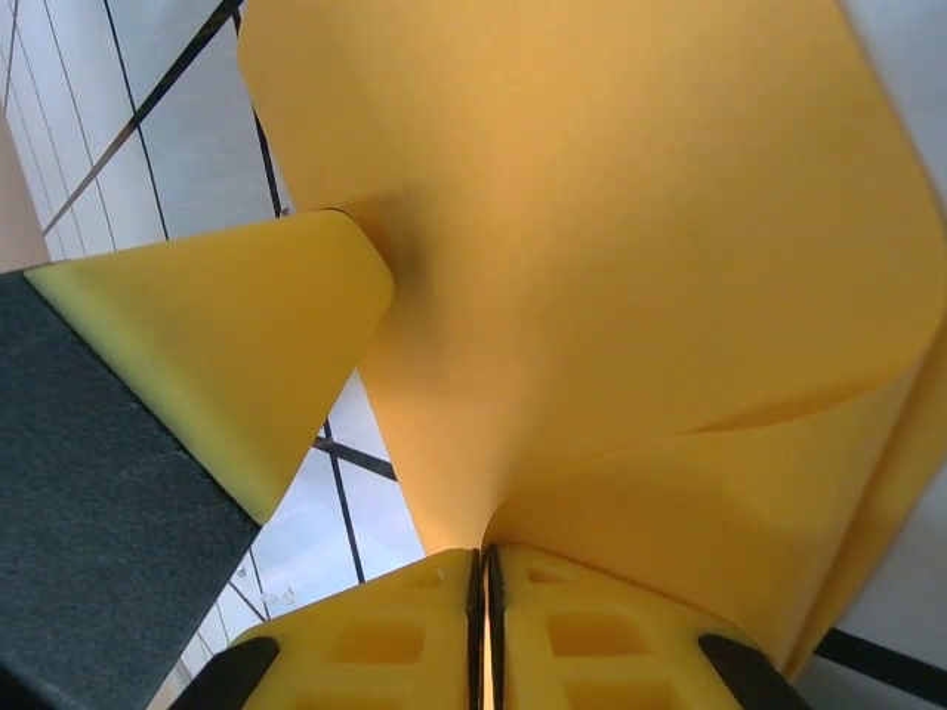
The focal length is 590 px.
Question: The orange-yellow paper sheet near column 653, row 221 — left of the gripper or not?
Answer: No.

